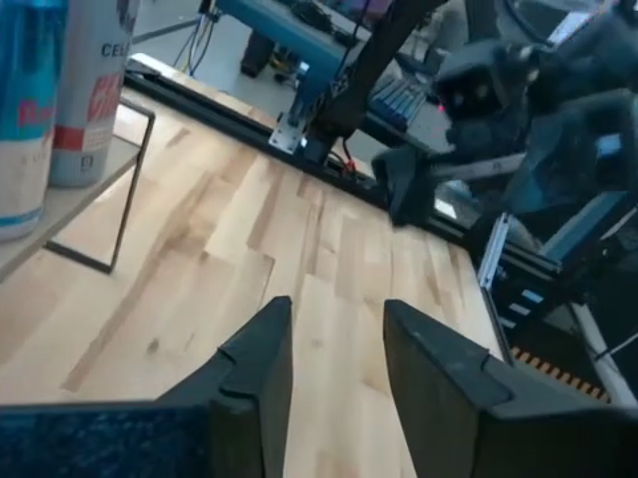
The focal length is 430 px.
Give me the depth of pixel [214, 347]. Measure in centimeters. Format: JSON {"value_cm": 42.1}
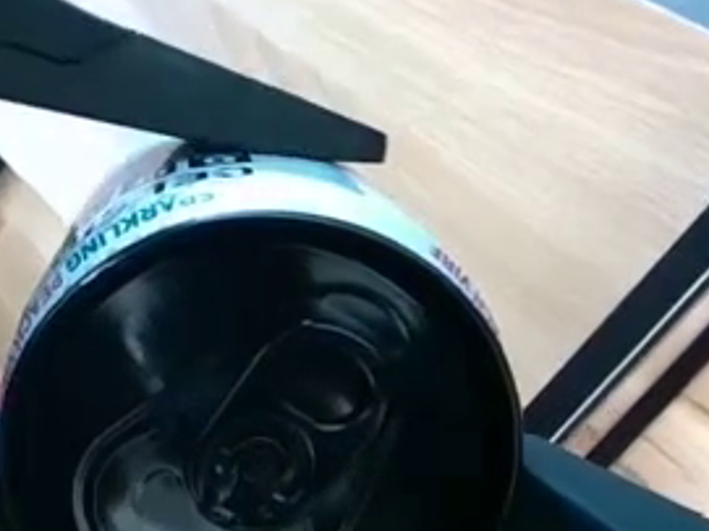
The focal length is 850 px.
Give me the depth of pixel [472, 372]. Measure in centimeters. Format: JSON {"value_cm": 9.5}
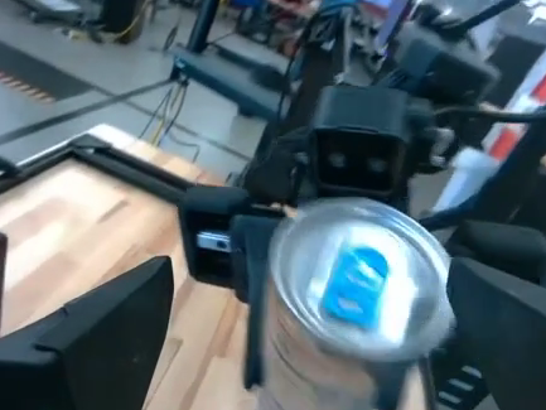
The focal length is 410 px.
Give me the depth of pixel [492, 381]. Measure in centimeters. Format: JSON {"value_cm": 8.8}
